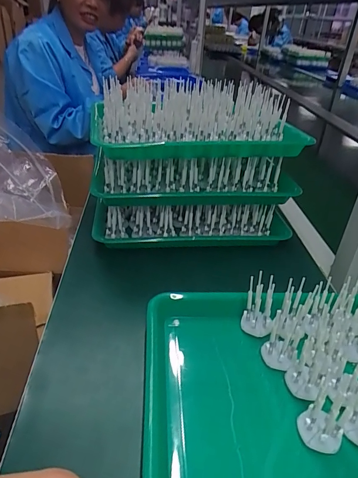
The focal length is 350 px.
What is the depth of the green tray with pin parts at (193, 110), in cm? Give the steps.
Edge pixels: (91, 135), (312, 136)
Real size ≈ 36.0 cm
Size in the image = √((312 - 91)² + (136 - 135)²) = 221 px
Distance from the camera = focal length · real size / size in the image = 350 · 36.0 / 221 = 57.0 cm
